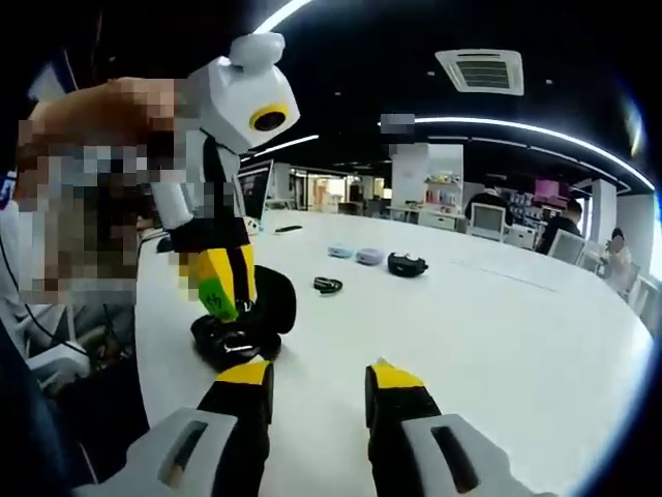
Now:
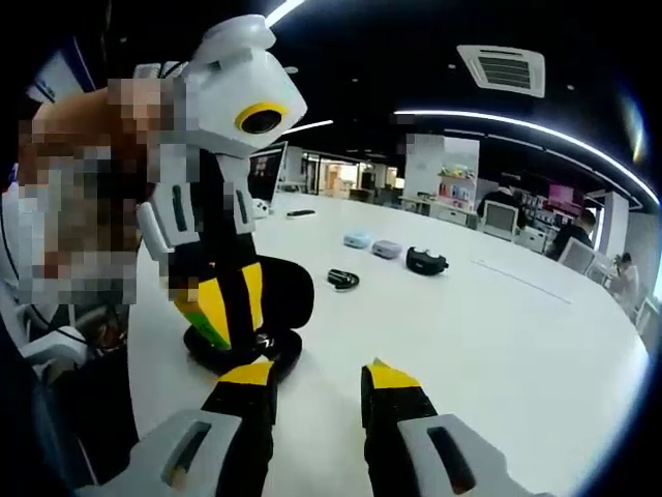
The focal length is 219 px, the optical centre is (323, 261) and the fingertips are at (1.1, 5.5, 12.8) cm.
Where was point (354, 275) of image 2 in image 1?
[338, 281]
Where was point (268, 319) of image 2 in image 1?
[258, 323]
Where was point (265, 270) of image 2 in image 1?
[257, 276]
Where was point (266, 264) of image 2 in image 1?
[257, 271]
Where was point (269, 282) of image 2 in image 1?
[260, 288]
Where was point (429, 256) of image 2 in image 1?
[409, 259]
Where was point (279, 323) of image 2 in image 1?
[267, 328]
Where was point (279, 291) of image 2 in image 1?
[268, 298]
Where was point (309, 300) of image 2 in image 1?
[293, 309]
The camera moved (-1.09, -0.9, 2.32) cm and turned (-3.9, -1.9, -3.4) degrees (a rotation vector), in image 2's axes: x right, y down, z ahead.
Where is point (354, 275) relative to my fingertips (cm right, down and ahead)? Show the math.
Same point in image 1: (338, 281)
Lens distortion: small
Corrected for the turn = (338, 281) rotated by (3.9, 1.9, 3.4) degrees = (344, 267)
Shift in x = 344 − 354 = -10 px
Pixels from centre = 344 − 323 = 21 px
Depth = (focal length × move right − pixels from centre × move ahead) ÷ shift = (219 × (-1.09) − 21 × 2.32) ÷ (-10) = (-238.71 − 48.72) ÷ (-10) = -287.43 ÷ (-10) = 28.7 cm
Right of the camera = (x − centre x) × depth ÷ focal length = (354 − 323) × 28.7 ÷ 219 = 4.1 cm
Down from the camera = (y − centre y) × depth ÷ focal length = (275 − 261) × 28.7 ÷ 219 = 1.8 cm
From the fingertips = (right, down, depth) − fingertips = (4.1, 1.8, 28.7) − (1.1, 5.5, 12.8) = (3.0, -3.7, 15.9) cm
Between the fingers? no
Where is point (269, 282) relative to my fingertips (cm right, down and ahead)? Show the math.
Same point in image 1: (260, 288)
Lens distortion: small
Corrected for the turn = (260, 288) rotated by (3.9, 1.9, 3.4) degrees = (267, 269)
Shift in y = 269 − 282 = -13 px
Pixels from centre = 269 − 261 = 8 px
Depth = (focal length × move down − pixels from centre × move ahead) ÷ shift = (219 × (-0.9) − 8 × 2.32) ÷ (-13) = (-197.1 − 18.56) ÷ (-13) = -215.66 ÷ (-13) = 16.6 cm
Right of the camera = (x − centre x) × depth ÷ focal length = (269 − 323) × 16.6 ÷ 219 = -4.1 cm
Down from the camera = (y − centre y) × depth ÷ focal length = (282 − 261) × 16.6 ÷ 219 = 1.6 cm
From the fingertips = (right, down, depth) − fingertips = (-4.1, 1.6, 16.6) − (1.1, 5.5, 12.8) = (-5.2, -3.9, 3.8) cm
Between the fingers? no
